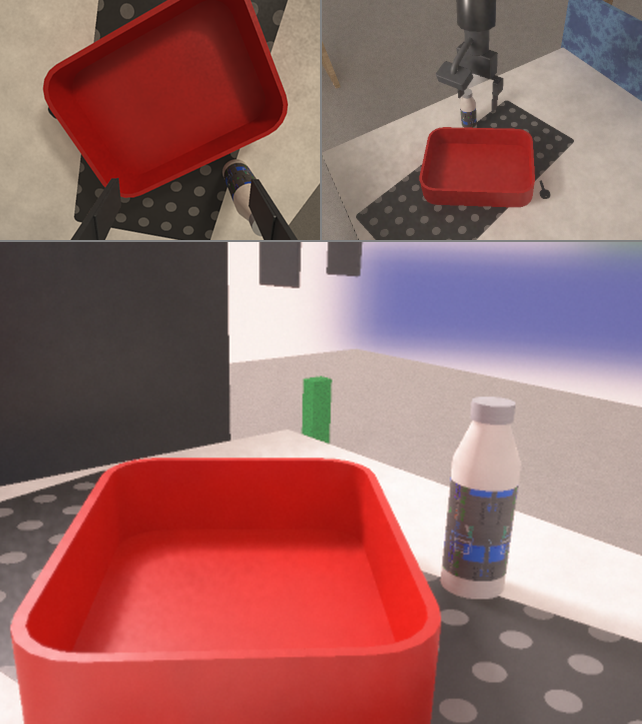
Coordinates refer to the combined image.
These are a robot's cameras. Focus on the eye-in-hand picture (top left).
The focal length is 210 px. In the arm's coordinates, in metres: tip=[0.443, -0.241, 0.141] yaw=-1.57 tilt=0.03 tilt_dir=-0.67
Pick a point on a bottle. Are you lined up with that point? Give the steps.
Bottle: pixel (240, 188)
Going straight down, the gripper lands at: (183, 120)
Error right in the picture ≈ 0.081 m
Error up in the picture ≈ -0.080 m
Picture right, in the arm's axes = (cos(yaw), sin(yaw)) = (cos(-1.57), sin(-1.57)) = (0.001, -1.000)
Picture up, in the arm's axes = (-sin(yaw), cos(yaw)) = (1.000, 0.001)
Move = error right * picture right + error up * picture up = 0.081 * (0.001, -1.000) + (-0.080) * (1.000, 0.001) = (-0.080, -0.081) m
Target = tip + move = (0.443, -0.241) + (-0.080, -0.081) = (0.363, -0.322) m
Length of the move = sqrt((-0.080)^2 + (-0.081)^2) = 0.114 m
Lined up (within 0.02 m)? 0.114 >= 0.02, so no
